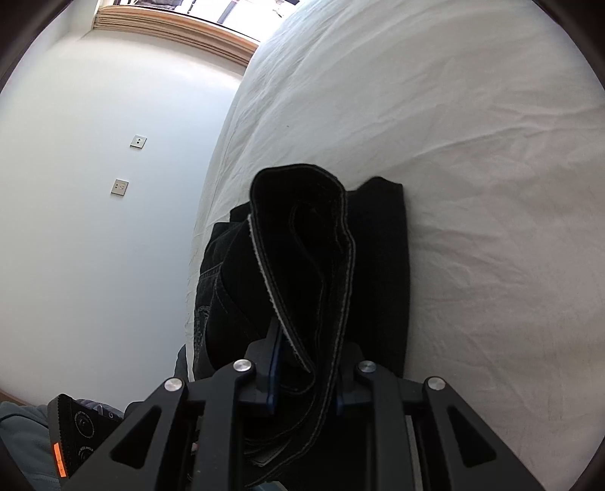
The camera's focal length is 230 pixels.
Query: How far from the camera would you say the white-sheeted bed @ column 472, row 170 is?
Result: Roughly 7.7 cm.
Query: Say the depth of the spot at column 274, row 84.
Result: 31.5 cm.
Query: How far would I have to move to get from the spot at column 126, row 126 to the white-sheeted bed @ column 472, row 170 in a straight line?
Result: That's roughly 169.8 cm.
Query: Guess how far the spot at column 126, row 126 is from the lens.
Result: About 96.7 cm from the camera.
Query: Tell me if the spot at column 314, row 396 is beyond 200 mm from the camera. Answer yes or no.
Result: no
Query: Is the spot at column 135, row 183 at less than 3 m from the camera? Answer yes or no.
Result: yes
